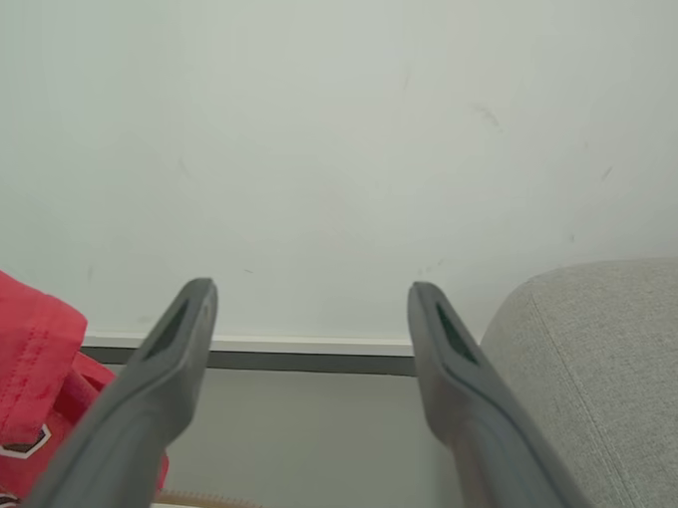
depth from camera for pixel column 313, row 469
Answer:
Depth: 66.9 cm.
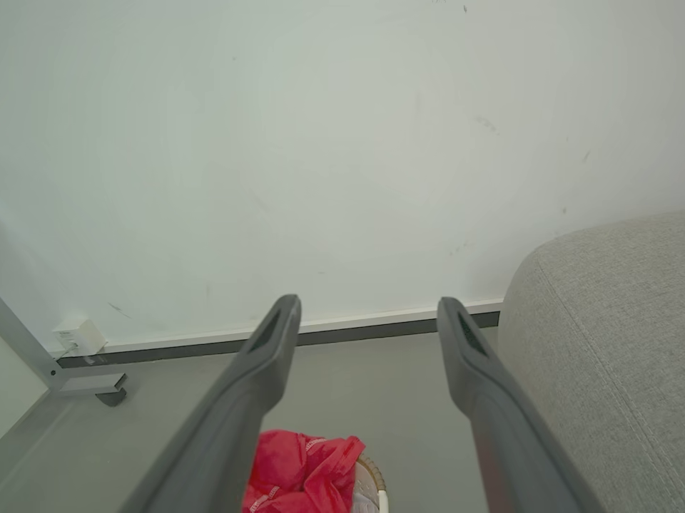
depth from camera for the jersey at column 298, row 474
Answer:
Depth: 41.8 cm.
